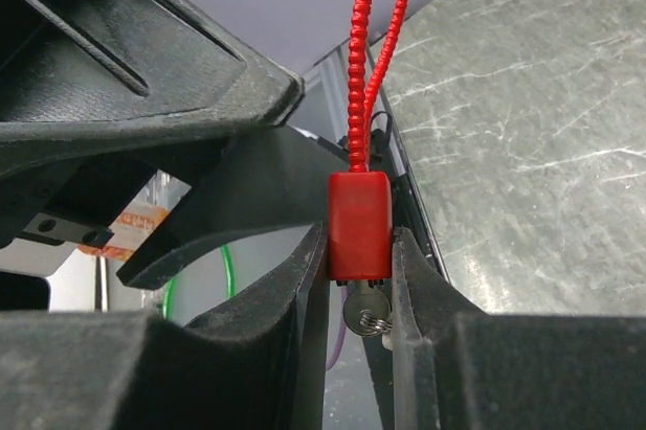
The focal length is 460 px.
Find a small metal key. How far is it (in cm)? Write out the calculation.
Position in the image: (365, 307)
Opposite edges: (366, 281), (366, 336)
Size in pixels = 336 − 281 = 55 px
True size ≈ 1.7 cm
Distance from the camera = focal length × true size ÷ size in pixels = 460 × 1.7 ÷ 55 = 14.2 cm
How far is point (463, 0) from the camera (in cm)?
63.0
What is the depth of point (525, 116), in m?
0.519
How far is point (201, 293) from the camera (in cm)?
73.7
